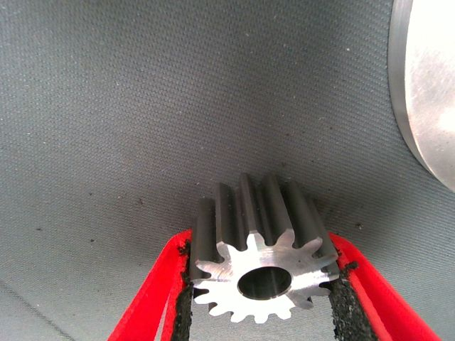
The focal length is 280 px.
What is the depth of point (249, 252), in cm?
6.8
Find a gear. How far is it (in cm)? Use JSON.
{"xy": [264, 252], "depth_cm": 6.9}
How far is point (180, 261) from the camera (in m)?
0.08
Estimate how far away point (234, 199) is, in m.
0.09
